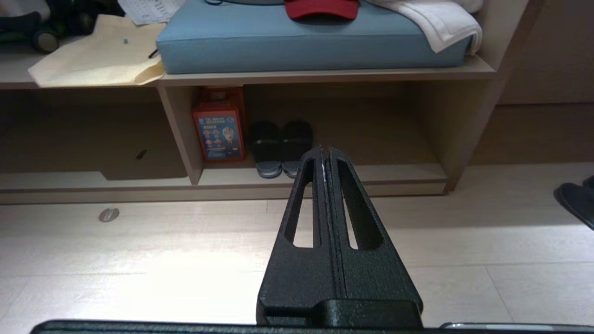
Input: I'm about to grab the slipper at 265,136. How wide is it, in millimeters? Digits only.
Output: 103
